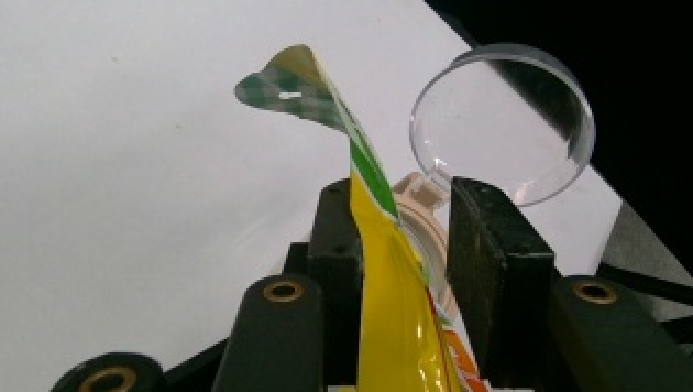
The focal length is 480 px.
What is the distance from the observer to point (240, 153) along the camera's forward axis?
31.9 centimetres

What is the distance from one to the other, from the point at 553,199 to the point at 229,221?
0.969 ft

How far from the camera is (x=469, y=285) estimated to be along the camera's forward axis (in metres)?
0.091

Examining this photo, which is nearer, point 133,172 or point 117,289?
point 117,289

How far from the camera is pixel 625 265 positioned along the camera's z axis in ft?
4.675

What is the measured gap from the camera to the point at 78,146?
27.7 cm

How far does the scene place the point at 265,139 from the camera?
0.331 m

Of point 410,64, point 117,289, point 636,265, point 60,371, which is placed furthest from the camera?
point 636,265

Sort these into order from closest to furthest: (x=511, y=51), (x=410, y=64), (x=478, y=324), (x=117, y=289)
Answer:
(x=478, y=324) < (x=511, y=51) < (x=117, y=289) < (x=410, y=64)

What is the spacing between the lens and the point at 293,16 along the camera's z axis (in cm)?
39.0

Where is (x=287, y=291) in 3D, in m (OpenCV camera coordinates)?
(-0.009, 0.015, 0.076)

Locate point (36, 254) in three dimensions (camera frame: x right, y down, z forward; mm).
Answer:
(-158, 30, 245)

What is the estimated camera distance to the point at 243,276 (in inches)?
11.24

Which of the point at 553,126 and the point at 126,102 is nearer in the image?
the point at 553,126

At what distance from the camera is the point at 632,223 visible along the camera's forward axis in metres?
1.491

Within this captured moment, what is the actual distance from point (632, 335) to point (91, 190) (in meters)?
0.276

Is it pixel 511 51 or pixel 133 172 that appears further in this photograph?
pixel 133 172

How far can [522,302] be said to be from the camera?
0.252 ft

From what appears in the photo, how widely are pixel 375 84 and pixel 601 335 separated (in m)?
0.352

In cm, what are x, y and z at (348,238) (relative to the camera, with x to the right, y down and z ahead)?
(0.0, 0.8, 8.6)

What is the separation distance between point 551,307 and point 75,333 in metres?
0.240

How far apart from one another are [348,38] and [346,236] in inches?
13.76

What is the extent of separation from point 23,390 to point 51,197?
0.098m
